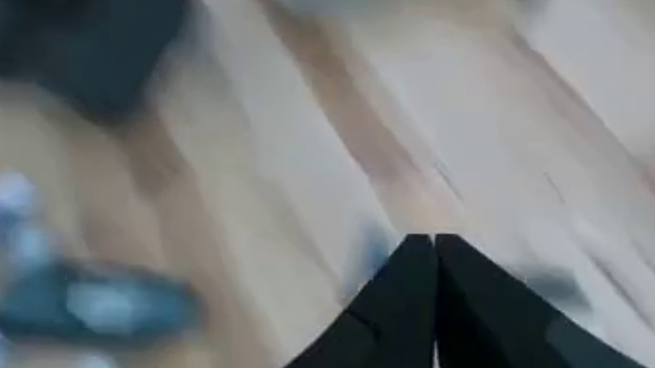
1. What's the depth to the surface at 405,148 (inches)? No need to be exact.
Its depth is about 15 in.
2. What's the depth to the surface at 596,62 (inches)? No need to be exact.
Its depth is about 14 in.
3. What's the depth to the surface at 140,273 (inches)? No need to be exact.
Its depth is about 15 in.
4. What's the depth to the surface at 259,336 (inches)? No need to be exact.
Its depth is about 14 in.
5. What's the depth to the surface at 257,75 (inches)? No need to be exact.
Its depth is about 17 in.
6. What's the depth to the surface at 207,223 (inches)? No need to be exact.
Its depth is about 15 in.
